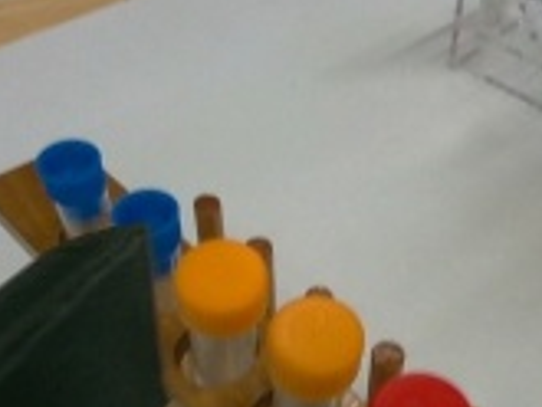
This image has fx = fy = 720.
| deeper of the spot at (202, 106) and the spot at (422, 382) | spot at (202, 106) |
| the spot at (165, 267) distance from the spot at (461, 126) (inches) | 10.0 |
| the spot at (50, 18) ↔ the spot at (202, 106) distance (inches) | 6.9 |
| the spot at (461, 126) camera distance (inches) | 15.7 |
| depth reading for the spot at (50, 18) (inches) | 21.0 |
| the spot at (425, 283) observed depth (inches) | 12.5 |
| the spot at (284, 113) range from camera (inches) | 16.3 |
